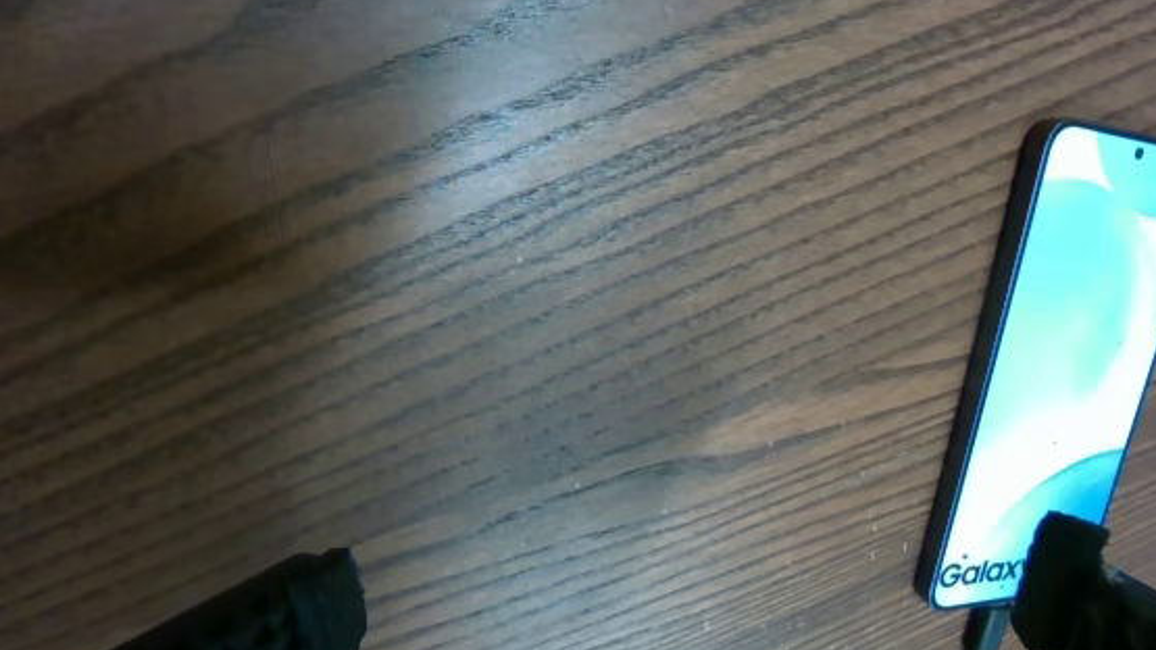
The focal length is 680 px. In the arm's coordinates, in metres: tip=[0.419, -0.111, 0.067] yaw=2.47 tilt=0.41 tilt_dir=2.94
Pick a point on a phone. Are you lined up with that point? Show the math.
Phone: at (1111, 186)
Going straight down, the gripper lands at: (548, 413)
Offset right in the image ≈ 0.166 m
Offset up in the image ≈ 0.053 m
Image right, in the arm's axes = (cos(yaw), sin(yaw)) = (cos(2.47), sin(2.47)) = (-0.783, 0.622)
Image up, in the arm's axes = (-sin(yaw), cos(yaw)) = (-0.622, -0.783)
Move = offset right × image right + offset up × image up = 0.166 × (-0.783, 0.622) + 0.053 × (-0.622, -0.783) = (-0.163, 0.062) m
New position = tip + move = (0.419, -0.111) + (-0.163, 0.062) = (0.256, -0.049) m
Distance to move = √((-0.163)² + 0.062²) = 0.174 m
Lined up (within 0.02 m)? 0.174 ≥ 0.02, so no
